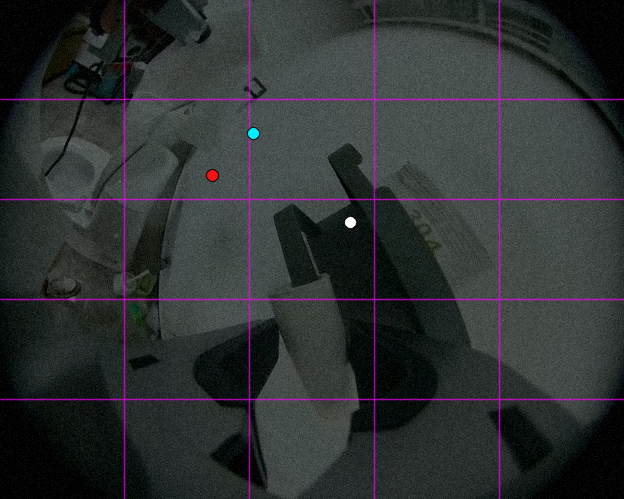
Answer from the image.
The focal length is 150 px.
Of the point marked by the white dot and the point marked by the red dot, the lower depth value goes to the point marked by the white dot.
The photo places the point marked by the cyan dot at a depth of 416 millimetres.
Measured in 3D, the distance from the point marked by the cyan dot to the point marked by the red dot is 237 millimetres.
